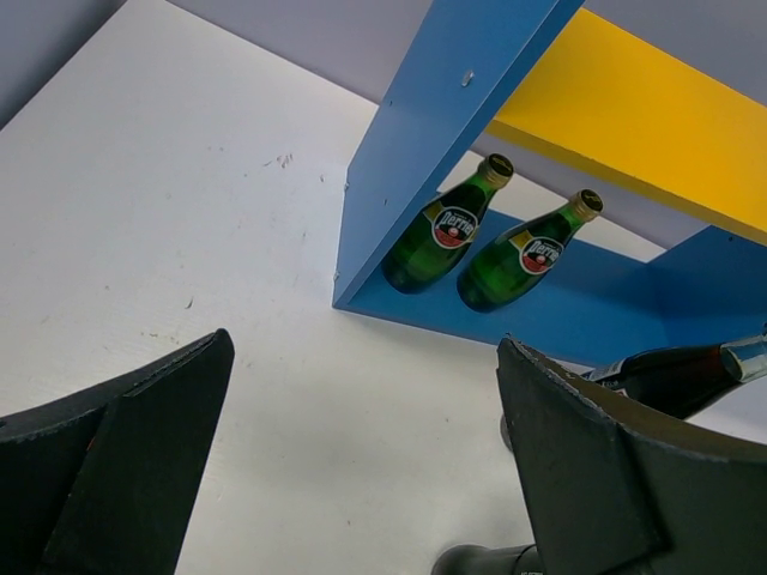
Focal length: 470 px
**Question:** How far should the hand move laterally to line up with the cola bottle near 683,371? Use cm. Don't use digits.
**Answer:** twenty-three centimetres right

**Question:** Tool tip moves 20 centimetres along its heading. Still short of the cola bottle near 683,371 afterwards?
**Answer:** no

